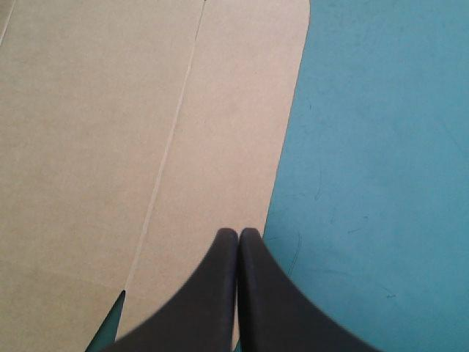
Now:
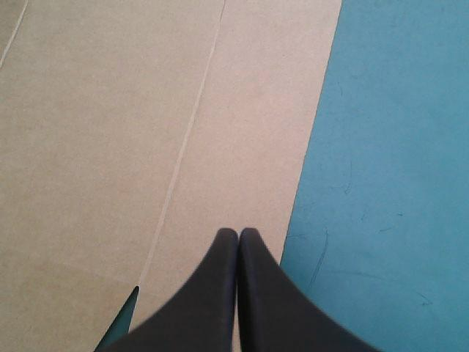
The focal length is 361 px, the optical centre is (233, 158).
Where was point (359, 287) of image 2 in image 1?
[328, 284]
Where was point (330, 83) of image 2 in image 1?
[299, 98]
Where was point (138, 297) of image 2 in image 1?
[125, 300]
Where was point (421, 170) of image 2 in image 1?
[382, 176]
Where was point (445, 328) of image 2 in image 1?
[406, 319]
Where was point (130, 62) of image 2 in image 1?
[112, 80]
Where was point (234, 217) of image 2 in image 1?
[213, 224]
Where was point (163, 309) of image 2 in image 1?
on the gripper
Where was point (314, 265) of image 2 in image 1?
[288, 266]
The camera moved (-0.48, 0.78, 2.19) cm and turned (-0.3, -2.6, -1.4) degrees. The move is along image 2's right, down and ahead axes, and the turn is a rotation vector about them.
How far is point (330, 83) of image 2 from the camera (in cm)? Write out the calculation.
Same point in image 1: (299, 98)
Lens distortion: small
Without the rotation = (299, 98) rotated by (0.3, 2.6, 1.4) degrees = (318, 97)
Parallax in y = 97 - 83 = 14 px
Pixels from centre = 97 - 158 = -61 px
Depth = (focal length * move down - pixels from centre * move ahead) / parallax = (361 * 0.78 - (-61) * 2.19) / 14 = (281.58 - (-133.59)) / 14 = 415.17 / 14 = 29.7 cm
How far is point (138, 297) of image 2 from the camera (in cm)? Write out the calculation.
Same point in image 1: (125, 300)
Lens distortion: small
Without the rotation = (125, 300) rotated by (0.3, 2.6, 1.4) degrees = (139, 294)
Parallax in y = 294 - 297 = -3 px, too small to triangulate
Depth ~ 27.2 cm
